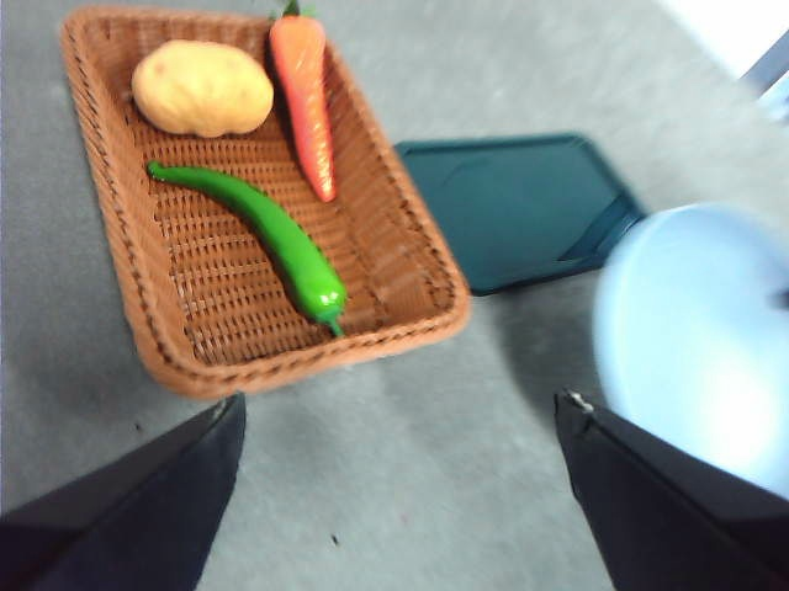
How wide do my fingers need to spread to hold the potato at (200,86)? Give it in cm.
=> About 6.3 cm.
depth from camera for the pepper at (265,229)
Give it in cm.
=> About 36.0 cm.
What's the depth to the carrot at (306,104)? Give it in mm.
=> Maybe 410 mm.
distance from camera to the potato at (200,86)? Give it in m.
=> 0.368 m from the camera.
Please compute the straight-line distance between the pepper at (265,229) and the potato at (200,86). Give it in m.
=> About 0.104 m, straight-line.
